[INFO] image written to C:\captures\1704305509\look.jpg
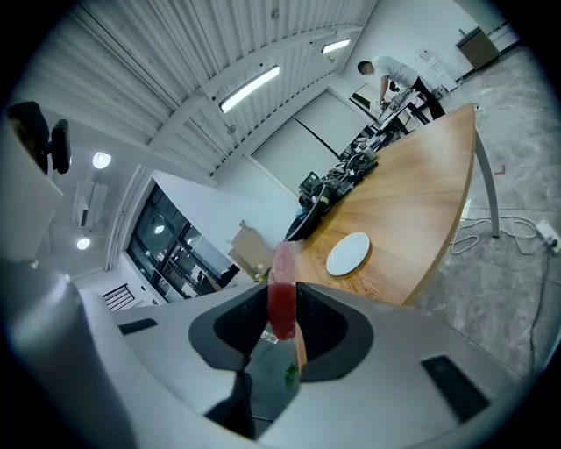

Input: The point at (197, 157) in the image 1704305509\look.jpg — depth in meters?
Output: 2.32 metres
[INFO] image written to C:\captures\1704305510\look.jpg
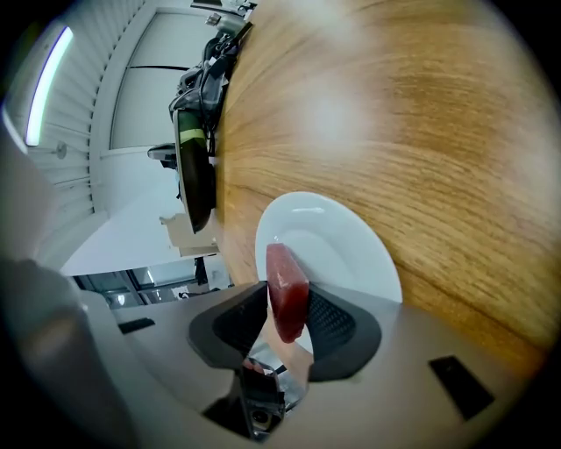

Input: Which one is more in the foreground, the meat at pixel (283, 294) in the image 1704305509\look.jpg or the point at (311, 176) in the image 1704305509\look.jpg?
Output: the meat at pixel (283, 294) in the image 1704305509\look.jpg
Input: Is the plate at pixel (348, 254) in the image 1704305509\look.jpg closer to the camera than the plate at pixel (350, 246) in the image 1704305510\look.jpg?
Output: no
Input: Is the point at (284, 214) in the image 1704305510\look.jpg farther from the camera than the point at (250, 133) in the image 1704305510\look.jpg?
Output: no
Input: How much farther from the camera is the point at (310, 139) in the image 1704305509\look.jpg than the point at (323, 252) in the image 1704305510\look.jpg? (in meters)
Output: 3.36 metres
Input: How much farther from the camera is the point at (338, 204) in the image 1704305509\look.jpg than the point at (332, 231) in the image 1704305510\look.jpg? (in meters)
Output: 0.71 metres
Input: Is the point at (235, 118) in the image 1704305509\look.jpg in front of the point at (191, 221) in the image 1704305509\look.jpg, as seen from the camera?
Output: yes
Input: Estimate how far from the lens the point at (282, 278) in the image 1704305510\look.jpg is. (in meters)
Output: 0.09 metres
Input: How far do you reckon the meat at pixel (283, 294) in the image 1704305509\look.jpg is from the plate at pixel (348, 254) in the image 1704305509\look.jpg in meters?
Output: 0.35 metres
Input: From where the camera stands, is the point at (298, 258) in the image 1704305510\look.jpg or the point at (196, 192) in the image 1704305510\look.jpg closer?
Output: the point at (298, 258) in the image 1704305510\look.jpg
